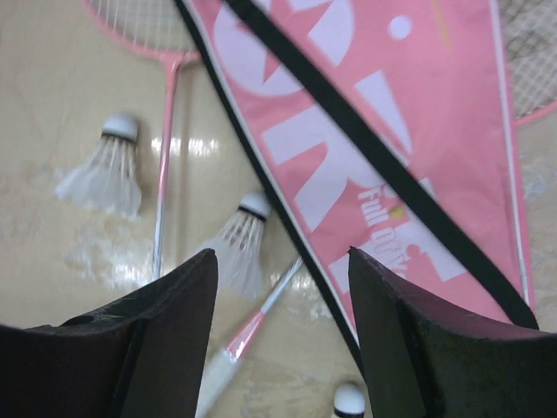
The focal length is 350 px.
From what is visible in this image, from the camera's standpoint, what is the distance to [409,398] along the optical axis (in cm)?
7.5

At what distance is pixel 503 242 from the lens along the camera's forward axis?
266mm

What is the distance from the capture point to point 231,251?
0.875ft

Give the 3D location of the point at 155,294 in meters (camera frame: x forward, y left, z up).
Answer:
(0.093, 0.033, -0.023)

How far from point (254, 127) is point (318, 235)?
0.096 metres

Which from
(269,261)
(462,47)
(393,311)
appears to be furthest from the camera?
(269,261)

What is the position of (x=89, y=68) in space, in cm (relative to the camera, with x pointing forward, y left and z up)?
(30.8, 16.6, 12.3)

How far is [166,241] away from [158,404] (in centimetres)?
24.9

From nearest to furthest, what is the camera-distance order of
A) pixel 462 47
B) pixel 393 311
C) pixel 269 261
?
pixel 393 311, pixel 462 47, pixel 269 261

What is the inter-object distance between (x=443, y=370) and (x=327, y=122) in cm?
22.4

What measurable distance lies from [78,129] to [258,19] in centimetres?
18.8

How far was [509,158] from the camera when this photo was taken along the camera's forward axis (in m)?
0.257

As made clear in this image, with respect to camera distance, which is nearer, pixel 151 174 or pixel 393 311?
pixel 393 311

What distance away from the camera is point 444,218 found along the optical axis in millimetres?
262

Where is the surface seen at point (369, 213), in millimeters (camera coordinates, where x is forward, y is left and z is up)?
(276, -73, -4)

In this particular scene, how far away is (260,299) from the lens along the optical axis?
312 mm

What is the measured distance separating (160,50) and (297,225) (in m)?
0.179

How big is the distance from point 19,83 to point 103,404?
0.358m

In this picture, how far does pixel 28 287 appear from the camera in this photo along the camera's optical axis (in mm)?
337

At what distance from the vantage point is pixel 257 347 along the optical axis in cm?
31.7

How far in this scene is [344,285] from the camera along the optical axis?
0.279 m

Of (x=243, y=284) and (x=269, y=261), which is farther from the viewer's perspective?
(x=269, y=261)

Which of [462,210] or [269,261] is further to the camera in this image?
[269,261]
